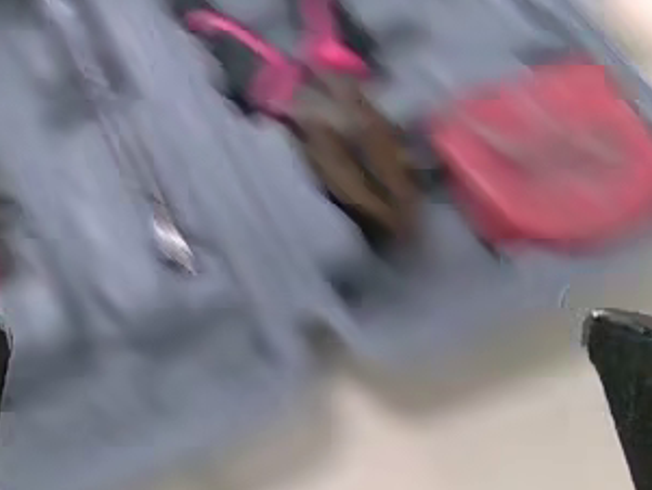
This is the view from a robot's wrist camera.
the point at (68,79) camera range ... 27.2 cm
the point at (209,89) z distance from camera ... 26.6 cm
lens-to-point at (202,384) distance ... 21.6 cm
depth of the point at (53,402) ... 21.6 cm
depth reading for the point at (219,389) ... 21.4 cm
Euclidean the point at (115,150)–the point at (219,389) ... 8.6 cm
